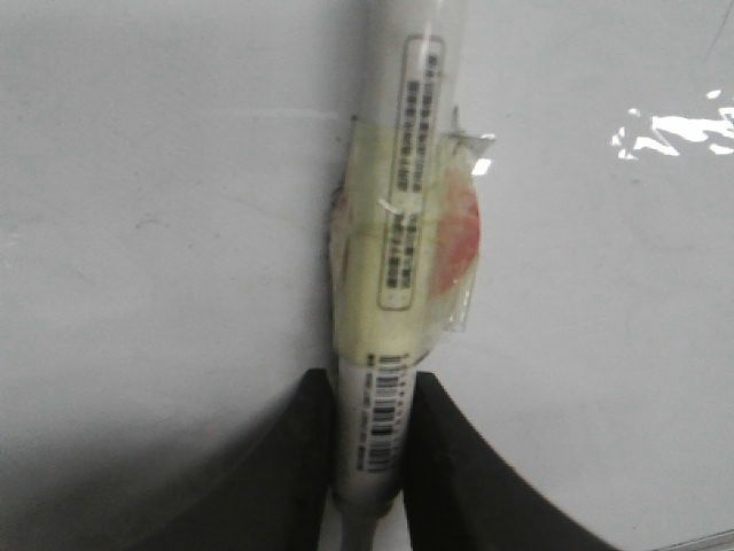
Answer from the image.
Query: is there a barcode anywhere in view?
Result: yes, there is.
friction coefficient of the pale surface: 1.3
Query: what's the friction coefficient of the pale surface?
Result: the pale surface's friction coefficient is 1.3.
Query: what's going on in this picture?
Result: a dark two-fingered gripper is at a white, pen-like object with a barcode and some yellowish tape around it, above a shiny pale surface.
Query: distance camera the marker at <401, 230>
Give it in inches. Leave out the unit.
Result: 3.6
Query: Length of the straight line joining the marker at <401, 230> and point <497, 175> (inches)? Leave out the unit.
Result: 1.2
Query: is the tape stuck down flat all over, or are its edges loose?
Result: its edges are loose and sticking out at the sides.
